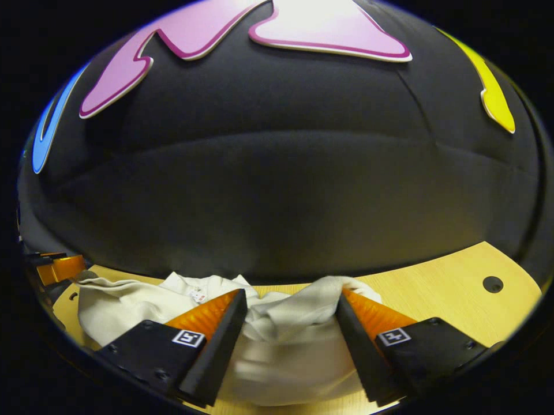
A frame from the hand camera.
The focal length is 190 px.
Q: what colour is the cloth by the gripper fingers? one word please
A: white
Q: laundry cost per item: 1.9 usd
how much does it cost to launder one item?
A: it costs 1.9 usd per item.
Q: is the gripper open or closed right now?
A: open, fingers apart
Q: Need depth of the surface at 321,207 from the camera. Answer in meters. Answer in JSON.
A: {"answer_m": 0.180}
Q: Find which of the surface at 406,173 and the spot located at 198,296 lies farther from the camera. Answer in JSON.
A: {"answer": "spot located at 198,296"}
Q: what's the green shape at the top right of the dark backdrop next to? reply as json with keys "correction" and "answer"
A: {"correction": "the shape at the top right is yellow, not green", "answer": "it's to the right of a pink shape"}
